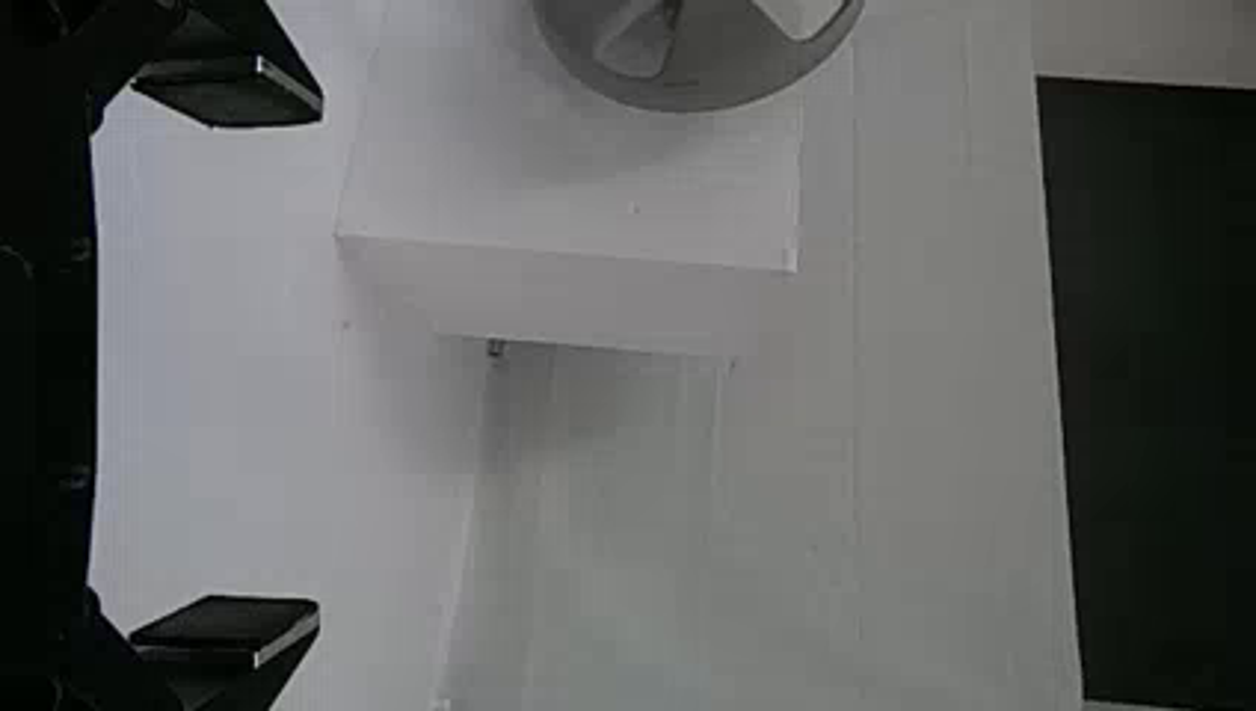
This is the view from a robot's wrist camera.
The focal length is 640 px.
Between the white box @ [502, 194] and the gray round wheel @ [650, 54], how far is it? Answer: ~16.9 centimeters
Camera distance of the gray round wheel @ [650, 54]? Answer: ~52.3 centimeters
